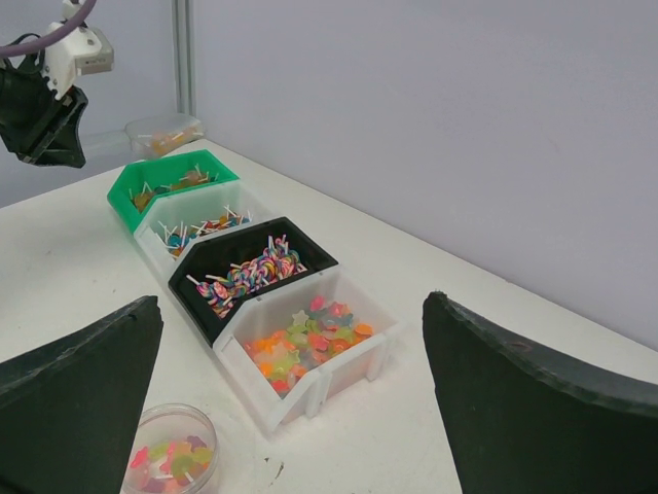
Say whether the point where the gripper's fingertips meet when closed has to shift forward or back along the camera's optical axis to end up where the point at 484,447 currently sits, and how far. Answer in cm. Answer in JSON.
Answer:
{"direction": "back", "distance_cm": 4.5}

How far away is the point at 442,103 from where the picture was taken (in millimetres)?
650

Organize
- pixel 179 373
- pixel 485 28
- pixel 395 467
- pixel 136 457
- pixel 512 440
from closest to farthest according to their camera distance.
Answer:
pixel 512 440 < pixel 136 457 < pixel 395 467 < pixel 179 373 < pixel 485 28

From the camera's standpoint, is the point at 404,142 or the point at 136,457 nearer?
the point at 136,457

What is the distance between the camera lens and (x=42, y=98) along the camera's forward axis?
1.407ft

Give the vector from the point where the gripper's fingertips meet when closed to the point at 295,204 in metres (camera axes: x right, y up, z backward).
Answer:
(-0.050, 0.097, -0.666)

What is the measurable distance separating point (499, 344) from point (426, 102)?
0.620 m

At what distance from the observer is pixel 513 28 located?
56.2cm

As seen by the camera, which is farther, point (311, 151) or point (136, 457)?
point (311, 151)

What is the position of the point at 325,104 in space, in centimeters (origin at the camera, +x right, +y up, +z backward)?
(-0.8, 24.5, -76.8)

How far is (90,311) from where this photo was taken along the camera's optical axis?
0.536 meters

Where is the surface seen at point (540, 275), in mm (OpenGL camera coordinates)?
(309, -42, -675)

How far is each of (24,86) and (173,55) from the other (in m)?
0.537

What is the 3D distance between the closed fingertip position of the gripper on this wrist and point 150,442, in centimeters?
35.3

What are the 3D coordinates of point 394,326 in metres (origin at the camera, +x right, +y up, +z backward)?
(0.070, -0.087, -0.489)

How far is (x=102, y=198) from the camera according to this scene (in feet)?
2.451

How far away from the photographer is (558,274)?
0.658 m

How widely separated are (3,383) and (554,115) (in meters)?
0.635

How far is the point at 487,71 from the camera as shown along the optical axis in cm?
59.9

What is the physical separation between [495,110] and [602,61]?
127 mm

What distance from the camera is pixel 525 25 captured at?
0.553 meters

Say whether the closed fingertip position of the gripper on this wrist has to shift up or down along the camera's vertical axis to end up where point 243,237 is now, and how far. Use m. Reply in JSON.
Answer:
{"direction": "up", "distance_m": 0.032}

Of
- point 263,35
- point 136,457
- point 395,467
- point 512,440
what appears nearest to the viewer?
point 512,440

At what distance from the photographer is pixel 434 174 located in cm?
70.6

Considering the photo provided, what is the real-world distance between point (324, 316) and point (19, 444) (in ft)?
1.583

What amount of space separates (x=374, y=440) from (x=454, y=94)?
466 mm

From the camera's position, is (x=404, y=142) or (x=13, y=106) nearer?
(x=13, y=106)
